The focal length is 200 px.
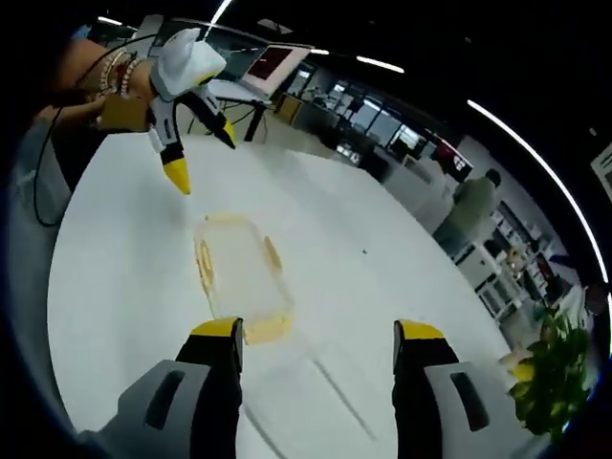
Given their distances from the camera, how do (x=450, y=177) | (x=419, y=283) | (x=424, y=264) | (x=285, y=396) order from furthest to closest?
(x=450, y=177) > (x=424, y=264) > (x=419, y=283) > (x=285, y=396)

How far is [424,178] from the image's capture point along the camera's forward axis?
76.98 inches

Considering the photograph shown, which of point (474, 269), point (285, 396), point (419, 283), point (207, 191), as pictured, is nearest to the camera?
point (285, 396)

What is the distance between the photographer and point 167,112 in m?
0.165

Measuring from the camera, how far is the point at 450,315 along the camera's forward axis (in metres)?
0.440

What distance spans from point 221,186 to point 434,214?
1252 mm

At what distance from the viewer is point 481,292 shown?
75.46 inches

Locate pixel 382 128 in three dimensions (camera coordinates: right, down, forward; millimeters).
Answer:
(1697, -2603, 4381)

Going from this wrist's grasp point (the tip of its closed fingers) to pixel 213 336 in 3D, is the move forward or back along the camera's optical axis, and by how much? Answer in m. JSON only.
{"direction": "back", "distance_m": 0.050}

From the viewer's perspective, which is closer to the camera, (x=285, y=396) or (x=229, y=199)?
(x=285, y=396)

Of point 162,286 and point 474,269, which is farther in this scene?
point 474,269

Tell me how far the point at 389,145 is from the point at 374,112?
100.2 centimetres

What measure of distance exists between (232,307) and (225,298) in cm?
1.4

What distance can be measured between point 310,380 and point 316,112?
529.2 cm

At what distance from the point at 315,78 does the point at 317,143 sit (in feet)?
7.904

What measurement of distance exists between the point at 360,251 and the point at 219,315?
1.061ft

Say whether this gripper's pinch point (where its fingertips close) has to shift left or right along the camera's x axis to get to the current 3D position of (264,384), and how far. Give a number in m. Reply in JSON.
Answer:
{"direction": "left", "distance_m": 0.063}

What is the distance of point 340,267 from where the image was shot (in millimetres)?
369

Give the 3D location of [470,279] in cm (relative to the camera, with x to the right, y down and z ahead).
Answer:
(208.5, 62.3, 204.7)

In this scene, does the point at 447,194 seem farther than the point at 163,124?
Yes

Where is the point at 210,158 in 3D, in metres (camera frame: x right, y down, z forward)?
(-0.252, -0.182, 0.425)

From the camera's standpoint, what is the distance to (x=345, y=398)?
185 mm

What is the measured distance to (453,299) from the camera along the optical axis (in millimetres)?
515

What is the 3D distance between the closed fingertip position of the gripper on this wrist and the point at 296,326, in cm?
13.3

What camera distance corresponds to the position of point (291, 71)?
487mm

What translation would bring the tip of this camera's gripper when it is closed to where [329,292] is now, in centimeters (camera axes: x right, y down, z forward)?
(1.3, 3.8, 18.3)

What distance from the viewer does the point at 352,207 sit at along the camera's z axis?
60.0cm
